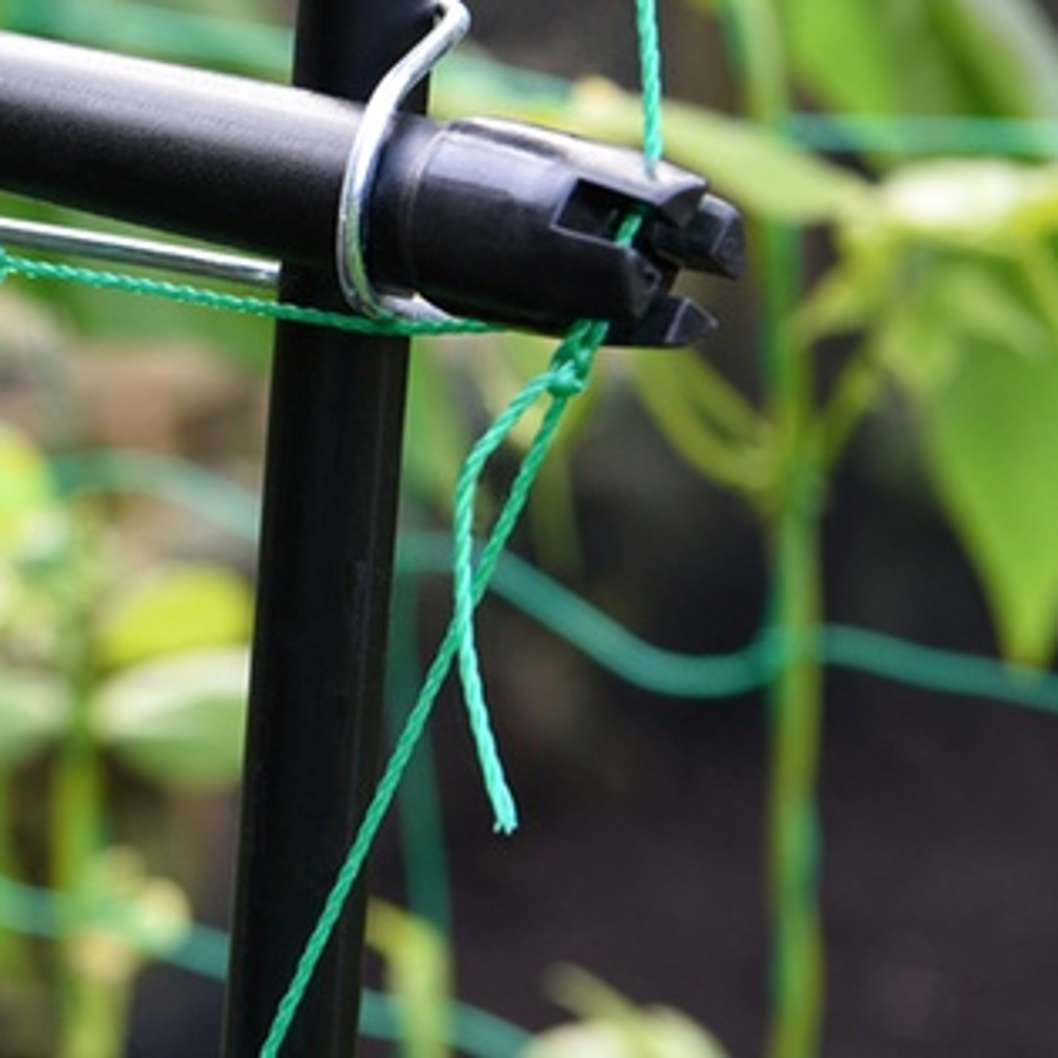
Depth reading at the black plastic connector @ (555,230)? Answer: 476mm.
What's the depth of the spot at (122,169) in this frame? Answer: 502mm.
Which is farther from the spot the photo was taken from, the spot at (35,139) or the spot at (109,8)? Answer: The spot at (109,8).
how far the black plastic connector @ (555,230) from the spot at (109,8) Answer: 388mm.
Tell me the distance between the spot at (35,139) and the spot at (354,330). Answer: 40mm.
Tell me if the spot at (354,330) is beyond 400mm from the camera. (Y/N) Answer: Y.
